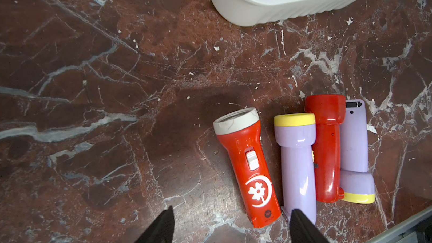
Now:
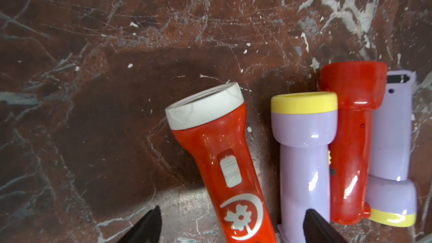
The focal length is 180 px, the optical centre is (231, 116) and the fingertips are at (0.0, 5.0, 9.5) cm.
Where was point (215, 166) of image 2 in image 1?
[243, 157]
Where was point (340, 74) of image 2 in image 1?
[316, 101]
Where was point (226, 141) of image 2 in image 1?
[249, 142]
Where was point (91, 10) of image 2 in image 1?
[168, 66]
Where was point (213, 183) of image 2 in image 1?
[241, 168]
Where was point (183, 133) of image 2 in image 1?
[224, 137]
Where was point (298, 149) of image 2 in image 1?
[292, 149]
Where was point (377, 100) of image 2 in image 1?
[341, 118]
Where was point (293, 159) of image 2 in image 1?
[289, 155]
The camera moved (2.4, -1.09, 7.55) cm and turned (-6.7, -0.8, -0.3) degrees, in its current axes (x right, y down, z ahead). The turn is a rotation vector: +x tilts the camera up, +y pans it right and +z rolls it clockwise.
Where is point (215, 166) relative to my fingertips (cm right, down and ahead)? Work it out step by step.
Same point in image 1: (243, 157)
Lens distortion: small
Corrected for the turn = (243, 157) rotated by (6.7, 0.8, 0.3) degrees = (245, 135)
Shift in y = 135 - 166 = -31 px
Pixels from centre = 135 - 116 = 19 px
Depth = (focal length * move down - pixels from centre * move ahead) / shift = (180 * (-1.09) - 19 * 7.55) / (-31) = (-196.2 - 143.45) / (-31) = -339.65 / (-31) = 11.0 cm
Right of the camera ≈ -0.9 cm
Down from the camera ≈ 2.8 cm
Offset = (right, down, depth) - fingertips = (-0.9, 2.8, 11.0) - (0.0, 5.0, 9.5) = (-0.9, -2.2, 1.5) cm
Would the fingertips close on that exact spot? no
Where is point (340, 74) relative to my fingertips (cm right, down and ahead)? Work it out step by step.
Same point in image 1: (316, 101)
Lens distortion: small
Corrected for the turn = (316, 101) rotated by (6.7, 0.8, 0.3) degrees = (321, 80)
Shift in x = 321 - 340 = -19 px
Pixels from centre = 321 - 231 = 90 px
Depth = (focal length * move right - pixels from centre * move ahead) / shift = (180 * 2.4 - 90 * 7.55) / (-19) = (432 - 679.5) / (-19) = -247.5 / (-19) = 13.0 cm
Right of the camera ≈ 7.9 cm
Down from the camera ≈ -2.9 cm
Offset = (right, down, depth) - fingertips = (7.9, -2.9, 13.0) - (0.0, 5.0, 9.5) = (7.9, -7.9, 3.5) cm
Would the fingertips close on that exact spot? no
